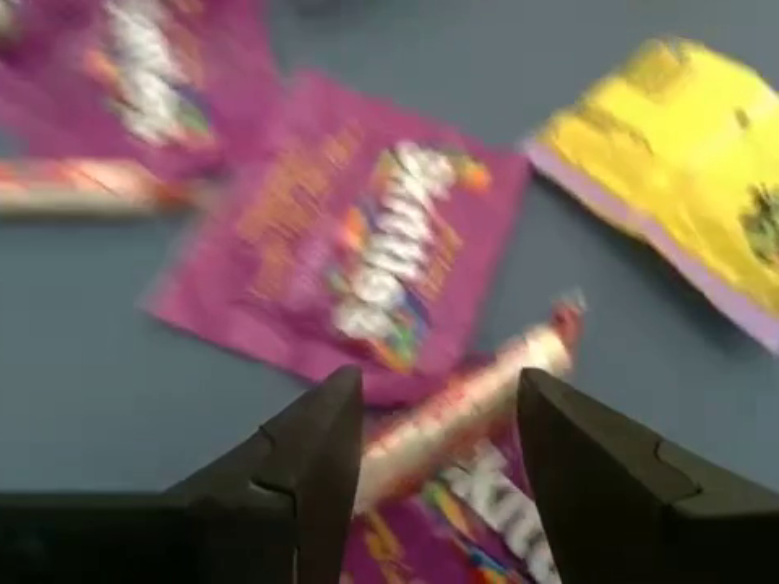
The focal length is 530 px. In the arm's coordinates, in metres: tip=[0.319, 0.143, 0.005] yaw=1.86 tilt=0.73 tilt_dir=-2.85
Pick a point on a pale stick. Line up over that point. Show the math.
Pale stick: pixel (466, 404)
Where the gripper would land: (443, 392)
Gap right in the image ≈ 0.005 m
Gap up in the image ≈ -0.003 m
Image right, in the arm's axes = (cos(yaw), sin(yaw)) = (cos(1.86), sin(1.86)) = (-0.285, 0.958)
Image up, in the arm's axes = (-sin(yaw), cos(yaw)) = (-0.958, -0.285)
Move = gap right × image right + gap up × image up = 0.005 × (-0.285, 0.958) + (-0.003) × (-0.958, -0.285) = (0.001, 0.006) m
Goal = tip + move = (0.319, 0.143) + (0.001, 0.006) = (0.320, 0.149) m
Distance to move = √(0.001² + 0.006²) = 0.006 m
Lined up before the move (within 0.02 m)? 0.006 < 0.02, so yes
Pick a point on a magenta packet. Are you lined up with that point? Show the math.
Magenta packet: pixel (352, 258)
Where the gripper would land: (443, 392)
Gap right in the image ≈ -0.022 m
Gap up in the image ≈ 0.036 m
Image right, in the arm's axes = (cos(yaw), sin(yaw)) = (cos(1.86), sin(1.86)) = (-0.285, 0.958)
Image up, in the arm's axes = (-sin(yaw), cos(yaw)) = (-0.958, -0.285)
Move = gap right × image right + gap up × image up = -0.022 × (-0.285, 0.958) + 0.036 × (-0.958, -0.285) = (-0.028, -0.031) m
Goal = tip + move = (0.319, 0.143) + (-0.028, -0.031) = (0.291, 0.112) m
Distance to move = √((-0.028)² + (-0.031)²) = 0.042 m
Lined up (within 0.02 m)? 0.042 ≥ 0.02, so no
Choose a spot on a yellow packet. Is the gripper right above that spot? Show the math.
Yellow packet: pixel (718, 185)
Where the gripper would land: (443, 392)
Gap right in the image ≈ 0.075 m
Gap up in the image ≈ 0.056 m
Image right, in the arm's axes = (cos(yaw), sin(yaw)) = (cos(1.86), sin(1.86)) = (-0.285, 0.958)
Image up, in the arm's axes = (-sin(yaw), cos(yaw)) = (-0.958, -0.285)
Move = gap right × image right + gap up × image up = 0.075 × (-0.285, 0.958) + 0.056 × (-0.958, -0.285) = (-0.075, 0.056) m
Goal = tip + move = (0.319, 0.143) + (-0.075, 0.056) = (0.244, 0.199) m
Distance to move = √((-0.075)² + 0.056²) = 0.094 m
Lined up (within 0.02 m)? 0.094 ≥ 0.02, so no
